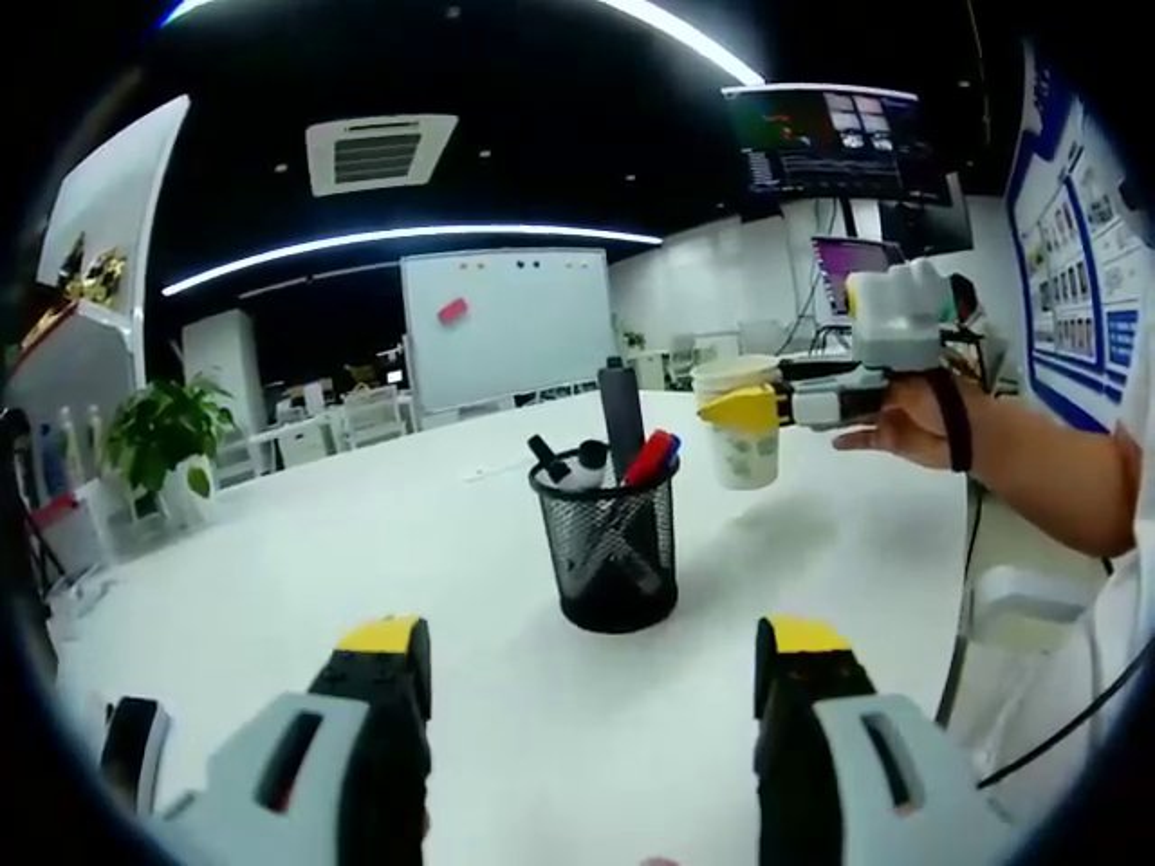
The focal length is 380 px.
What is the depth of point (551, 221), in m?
4.250
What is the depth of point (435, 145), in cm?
181.0
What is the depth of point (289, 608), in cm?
24.1
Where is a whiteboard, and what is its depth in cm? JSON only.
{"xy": [531, 332], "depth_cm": 145.6}
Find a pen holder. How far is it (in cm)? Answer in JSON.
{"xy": [610, 533], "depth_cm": 19.5}
